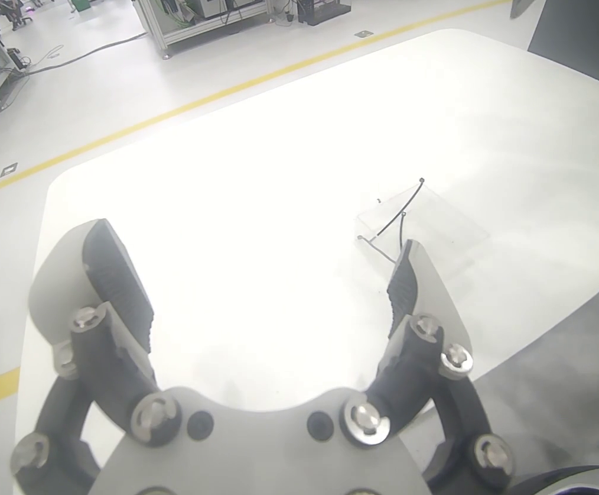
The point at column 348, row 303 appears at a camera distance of 31.2 centimeters.
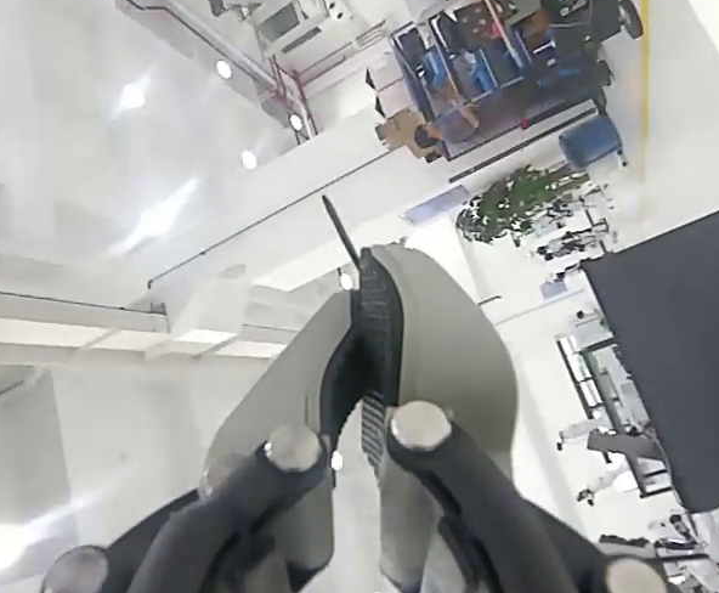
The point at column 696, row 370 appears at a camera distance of 156.2 centimeters.
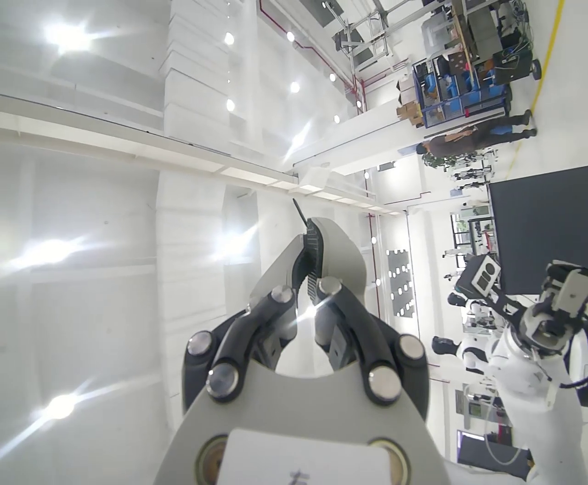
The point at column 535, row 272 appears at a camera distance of 121.8 centimeters.
